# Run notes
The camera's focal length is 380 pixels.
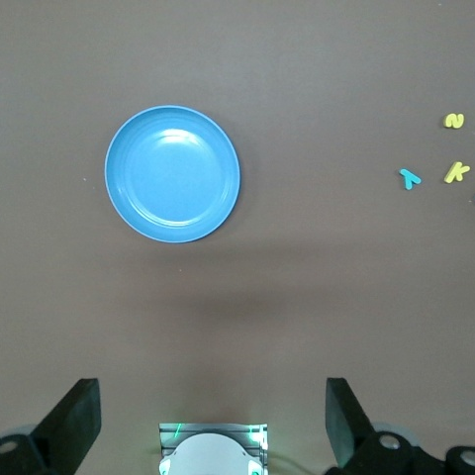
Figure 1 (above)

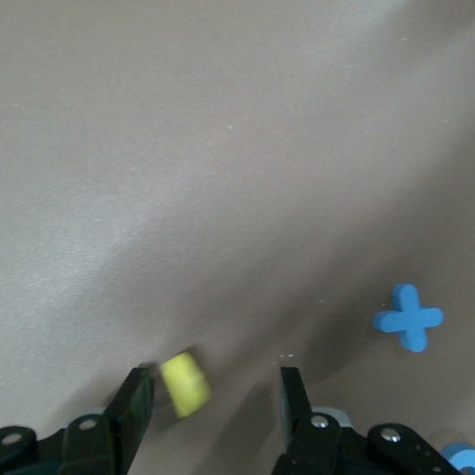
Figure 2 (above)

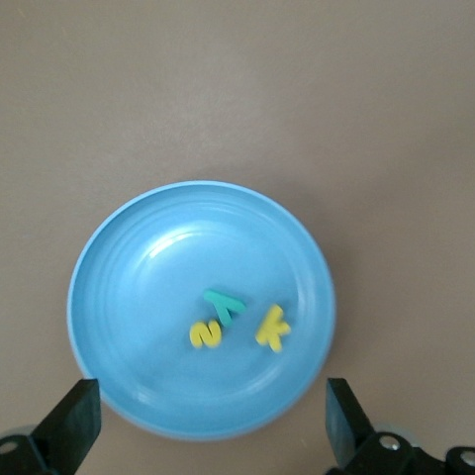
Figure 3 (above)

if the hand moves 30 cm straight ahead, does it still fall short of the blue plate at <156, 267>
no
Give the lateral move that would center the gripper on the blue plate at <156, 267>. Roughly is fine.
Should be 5 cm left.
